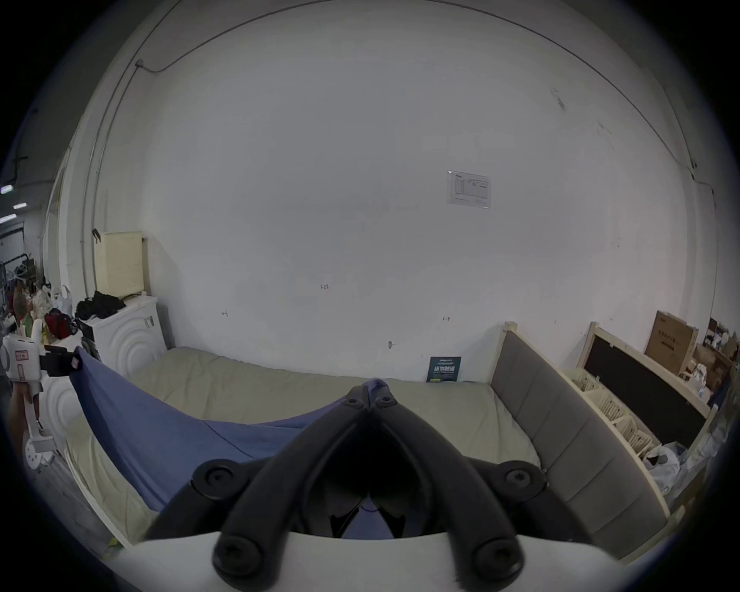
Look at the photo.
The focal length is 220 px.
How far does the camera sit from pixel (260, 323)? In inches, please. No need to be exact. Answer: 44 inches.
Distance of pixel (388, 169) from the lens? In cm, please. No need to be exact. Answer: 90 centimetres.
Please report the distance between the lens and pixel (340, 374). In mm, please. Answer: 1158 millimetres.
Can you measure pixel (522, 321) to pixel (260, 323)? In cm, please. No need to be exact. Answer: 146 centimetres.
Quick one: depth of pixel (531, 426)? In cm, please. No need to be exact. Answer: 58 centimetres.
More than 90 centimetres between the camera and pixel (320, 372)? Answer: Yes.
